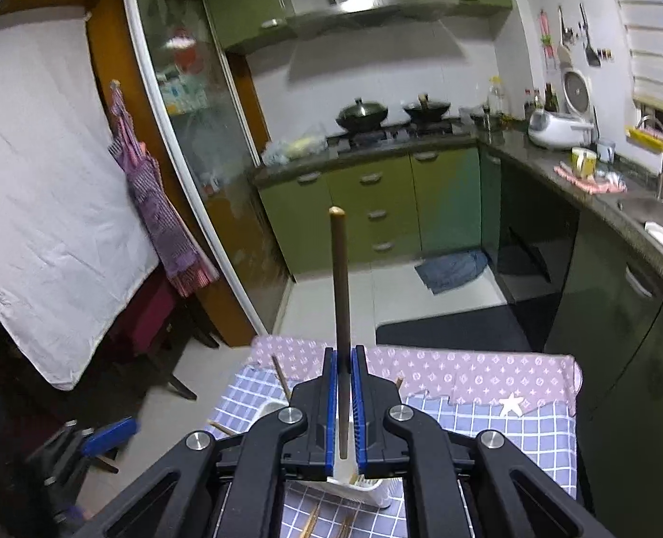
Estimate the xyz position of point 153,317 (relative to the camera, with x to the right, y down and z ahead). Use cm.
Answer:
(-88.9, 22.8, 125.6)

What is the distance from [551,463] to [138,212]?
1540mm

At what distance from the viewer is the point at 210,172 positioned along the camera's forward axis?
1242mm

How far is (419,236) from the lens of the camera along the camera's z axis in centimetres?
177.3

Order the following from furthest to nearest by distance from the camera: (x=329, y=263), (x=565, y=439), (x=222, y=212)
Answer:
(x=329, y=263) → (x=222, y=212) → (x=565, y=439)

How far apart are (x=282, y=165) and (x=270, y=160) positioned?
0.473 ft

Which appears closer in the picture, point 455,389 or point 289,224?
point 455,389

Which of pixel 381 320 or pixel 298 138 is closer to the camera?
pixel 381 320

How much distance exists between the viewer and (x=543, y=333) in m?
1.010

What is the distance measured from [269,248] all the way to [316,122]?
0.958m

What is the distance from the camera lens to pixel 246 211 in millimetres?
1554

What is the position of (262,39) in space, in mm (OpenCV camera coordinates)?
(-431, -1428, 1367)

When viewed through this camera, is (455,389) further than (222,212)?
No

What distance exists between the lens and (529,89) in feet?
3.913

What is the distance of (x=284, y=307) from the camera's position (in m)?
1.873

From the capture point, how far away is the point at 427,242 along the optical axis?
5.894 ft

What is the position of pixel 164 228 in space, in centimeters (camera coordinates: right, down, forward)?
(-70.8, -18.1, 110.1)

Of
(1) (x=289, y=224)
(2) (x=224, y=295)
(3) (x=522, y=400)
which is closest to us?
(3) (x=522, y=400)

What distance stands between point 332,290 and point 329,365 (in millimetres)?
1802

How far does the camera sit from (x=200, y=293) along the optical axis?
1.438 meters

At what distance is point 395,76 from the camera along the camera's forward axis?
1661 millimetres

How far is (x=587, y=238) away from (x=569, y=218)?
0.109m

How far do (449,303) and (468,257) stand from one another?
440 mm
